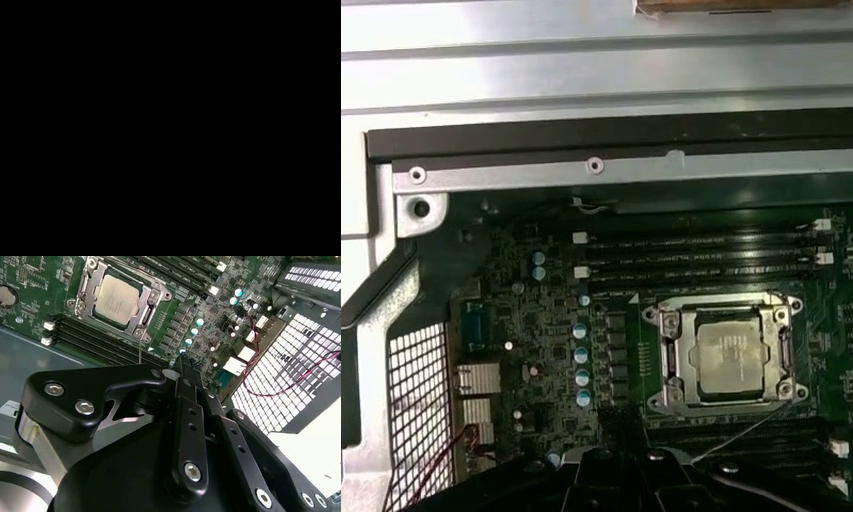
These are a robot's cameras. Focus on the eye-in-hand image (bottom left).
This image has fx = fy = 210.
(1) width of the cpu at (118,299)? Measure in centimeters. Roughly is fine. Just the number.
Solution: 5
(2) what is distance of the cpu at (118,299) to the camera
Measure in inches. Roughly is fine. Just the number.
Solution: 9
